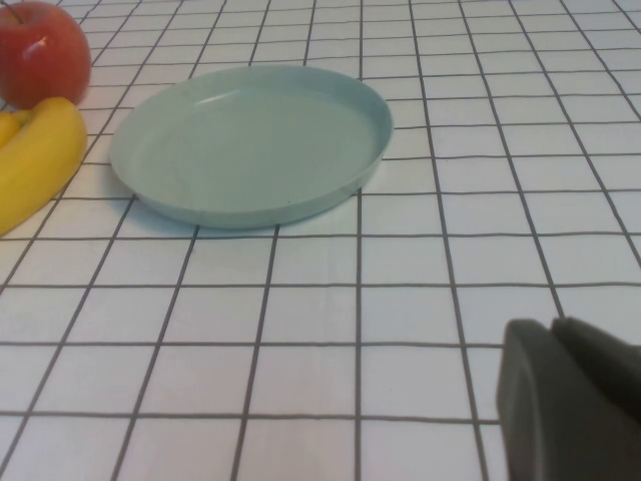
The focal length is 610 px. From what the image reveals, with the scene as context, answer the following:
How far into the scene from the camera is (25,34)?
1.374 feet

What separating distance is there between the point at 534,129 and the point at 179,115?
253 mm

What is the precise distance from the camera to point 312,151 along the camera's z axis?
1.341 ft

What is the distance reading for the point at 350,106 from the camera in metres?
0.444

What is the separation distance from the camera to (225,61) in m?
0.531

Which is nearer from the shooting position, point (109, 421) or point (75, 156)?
point (109, 421)

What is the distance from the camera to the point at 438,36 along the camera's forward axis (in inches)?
21.60

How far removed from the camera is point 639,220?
1.126 feet

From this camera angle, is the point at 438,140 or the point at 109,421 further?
the point at 438,140

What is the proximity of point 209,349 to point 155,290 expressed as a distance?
5.4cm

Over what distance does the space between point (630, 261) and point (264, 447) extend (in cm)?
21.1

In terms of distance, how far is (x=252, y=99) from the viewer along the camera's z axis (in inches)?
18.37

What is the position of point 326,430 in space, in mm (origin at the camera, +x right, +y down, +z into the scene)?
(3, 73, 252)

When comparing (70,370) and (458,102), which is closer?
(70,370)

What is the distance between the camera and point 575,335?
0.345 ft

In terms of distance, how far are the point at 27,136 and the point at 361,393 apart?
0.862 ft

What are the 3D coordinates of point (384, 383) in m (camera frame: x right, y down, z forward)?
(0.029, 0.057, 0.268)

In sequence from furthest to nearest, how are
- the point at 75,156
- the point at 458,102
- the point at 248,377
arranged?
the point at 458,102 → the point at 75,156 → the point at 248,377

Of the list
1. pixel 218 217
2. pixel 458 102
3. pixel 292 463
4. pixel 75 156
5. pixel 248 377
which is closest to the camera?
pixel 292 463

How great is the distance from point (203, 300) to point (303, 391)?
79 mm

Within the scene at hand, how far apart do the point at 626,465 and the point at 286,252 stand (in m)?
0.282

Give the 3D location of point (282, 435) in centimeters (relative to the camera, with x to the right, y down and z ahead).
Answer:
(-1.5, 7.5, 25.1)

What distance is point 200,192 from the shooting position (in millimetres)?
381
